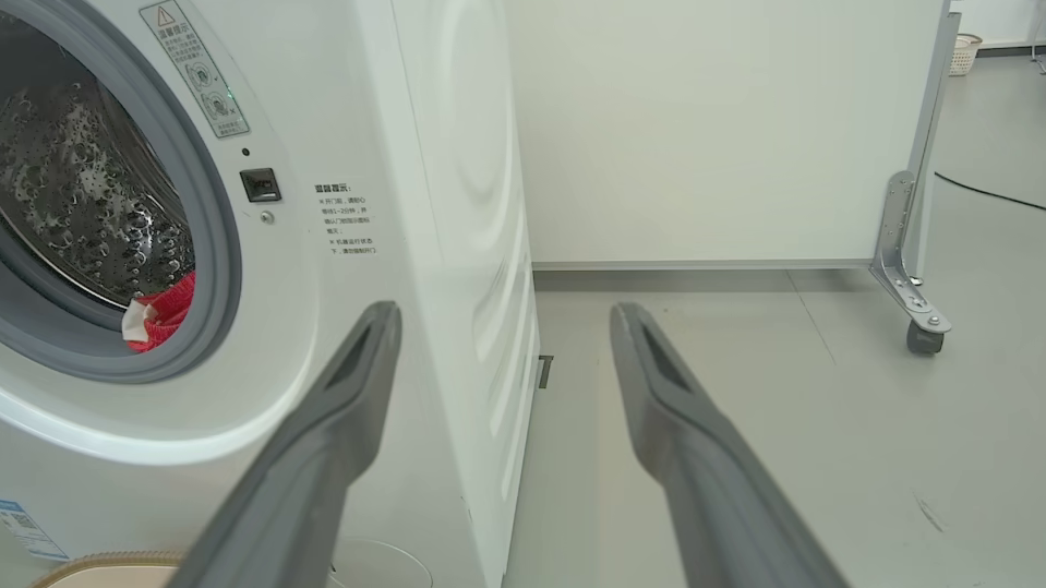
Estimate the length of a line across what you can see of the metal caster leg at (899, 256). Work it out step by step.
Real span ≈ 25.9 cm
Edges: (886, 199), (923, 353)
Apparent span = √((923 − 886)² + (353 − 199)²) = 158 px
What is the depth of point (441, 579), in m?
0.518
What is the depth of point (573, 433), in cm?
77.9
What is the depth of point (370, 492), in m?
0.461
